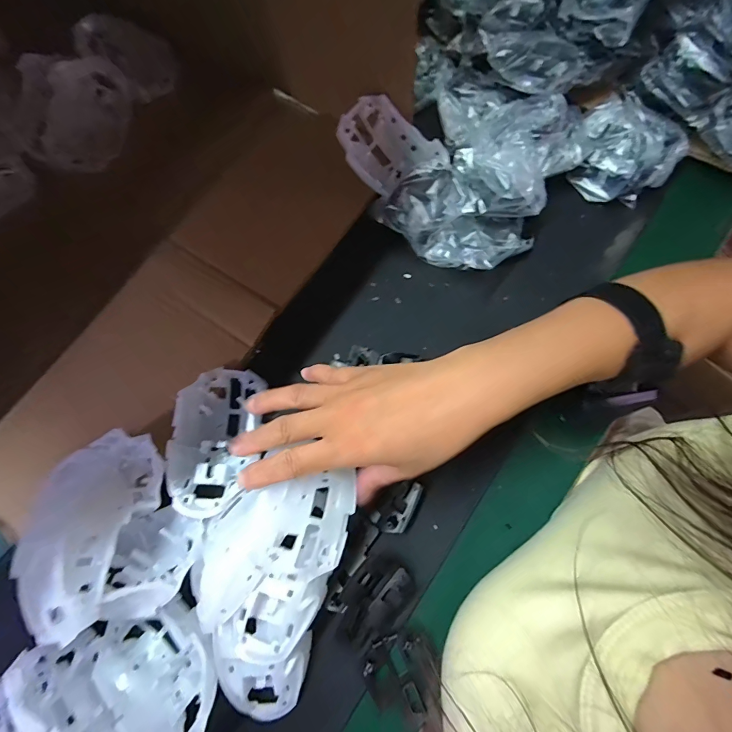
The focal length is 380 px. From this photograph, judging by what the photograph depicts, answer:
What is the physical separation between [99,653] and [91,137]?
1.567 feet

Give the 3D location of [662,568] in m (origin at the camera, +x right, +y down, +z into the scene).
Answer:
(0.132, 0.090, 0.165)

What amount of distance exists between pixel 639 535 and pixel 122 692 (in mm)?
350

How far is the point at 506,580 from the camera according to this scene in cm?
21.8

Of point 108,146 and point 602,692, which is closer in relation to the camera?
point 602,692

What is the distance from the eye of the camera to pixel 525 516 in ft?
0.982

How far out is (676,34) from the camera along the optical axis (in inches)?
12.82

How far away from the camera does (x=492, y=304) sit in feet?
1.122

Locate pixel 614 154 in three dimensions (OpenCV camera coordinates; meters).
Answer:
(0.223, -0.189, 0.337)

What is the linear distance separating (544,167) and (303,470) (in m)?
0.336

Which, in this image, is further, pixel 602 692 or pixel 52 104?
pixel 52 104

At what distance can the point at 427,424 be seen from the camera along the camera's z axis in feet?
0.715

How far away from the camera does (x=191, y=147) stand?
1.345 feet

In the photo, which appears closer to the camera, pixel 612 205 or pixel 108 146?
pixel 612 205

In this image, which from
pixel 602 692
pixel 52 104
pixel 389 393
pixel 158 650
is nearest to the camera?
pixel 602 692

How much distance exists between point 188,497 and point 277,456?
104 millimetres

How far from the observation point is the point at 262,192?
1.407 feet

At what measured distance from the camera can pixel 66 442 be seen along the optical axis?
0.382 m

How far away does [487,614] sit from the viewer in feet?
0.667

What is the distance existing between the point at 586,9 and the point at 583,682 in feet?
1.520

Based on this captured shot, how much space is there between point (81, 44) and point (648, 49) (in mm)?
567

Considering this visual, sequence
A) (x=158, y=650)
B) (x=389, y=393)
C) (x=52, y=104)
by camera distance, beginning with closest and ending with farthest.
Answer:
(x=389, y=393)
(x=158, y=650)
(x=52, y=104)

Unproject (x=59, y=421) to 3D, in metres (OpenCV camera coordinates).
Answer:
(-0.305, 0.055, 0.380)
